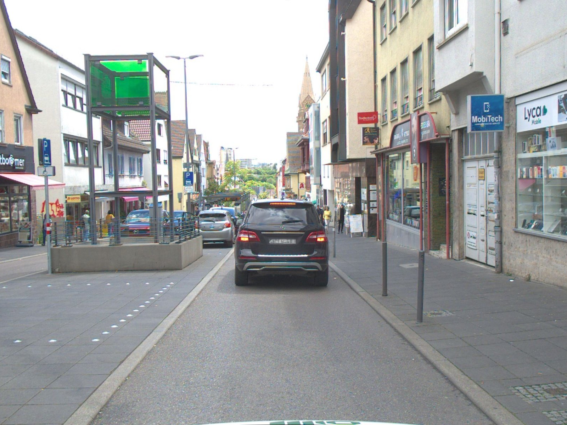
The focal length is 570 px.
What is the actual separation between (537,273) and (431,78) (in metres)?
7.82

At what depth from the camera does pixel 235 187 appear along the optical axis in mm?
63300

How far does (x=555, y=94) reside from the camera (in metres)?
9.54

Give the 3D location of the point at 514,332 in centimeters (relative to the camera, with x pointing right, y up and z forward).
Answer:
(272, -134, 673)

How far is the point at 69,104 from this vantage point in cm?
3729

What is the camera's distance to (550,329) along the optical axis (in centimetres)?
666

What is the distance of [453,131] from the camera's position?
1460cm

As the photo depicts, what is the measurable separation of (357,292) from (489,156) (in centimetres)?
439

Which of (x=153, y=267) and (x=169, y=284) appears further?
(x=153, y=267)

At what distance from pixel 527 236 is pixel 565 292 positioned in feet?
6.47

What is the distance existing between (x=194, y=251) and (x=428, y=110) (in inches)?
311

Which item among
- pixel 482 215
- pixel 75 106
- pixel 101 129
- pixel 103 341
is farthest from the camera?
pixel 101 129

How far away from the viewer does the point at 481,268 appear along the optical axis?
12.5m

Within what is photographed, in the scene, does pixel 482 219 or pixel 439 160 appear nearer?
pixel 482 219

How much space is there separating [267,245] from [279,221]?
0.50 m

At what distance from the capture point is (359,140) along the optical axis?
27510 mm

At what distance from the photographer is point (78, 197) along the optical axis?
34.7m

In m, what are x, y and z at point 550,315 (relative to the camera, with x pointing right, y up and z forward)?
(3.49, -1.28, 7.47)

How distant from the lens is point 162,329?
7.23 meters

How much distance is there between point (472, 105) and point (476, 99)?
170mm

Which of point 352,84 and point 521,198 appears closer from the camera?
point 521,198

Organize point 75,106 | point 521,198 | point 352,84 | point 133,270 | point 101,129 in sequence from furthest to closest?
point 101,129 → point 75,106 → point 352,84 → point 133,270 → point 521,198

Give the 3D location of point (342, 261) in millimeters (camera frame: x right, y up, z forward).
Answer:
(1744, -1367, 16834)
